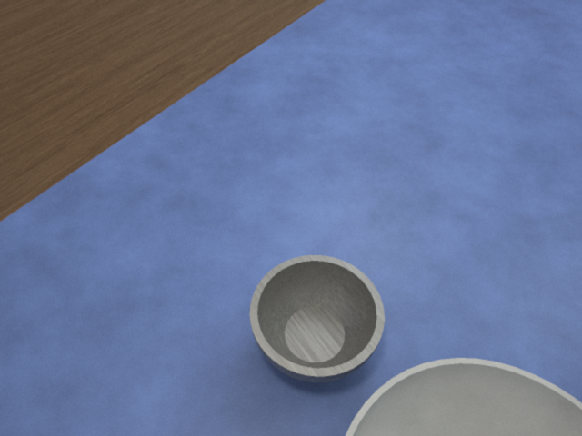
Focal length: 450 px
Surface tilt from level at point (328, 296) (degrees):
46
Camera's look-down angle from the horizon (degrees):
50
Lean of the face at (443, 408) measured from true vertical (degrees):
45
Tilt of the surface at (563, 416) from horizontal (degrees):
65
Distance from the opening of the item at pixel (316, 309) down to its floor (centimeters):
3.4
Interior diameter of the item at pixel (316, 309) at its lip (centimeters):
7.6
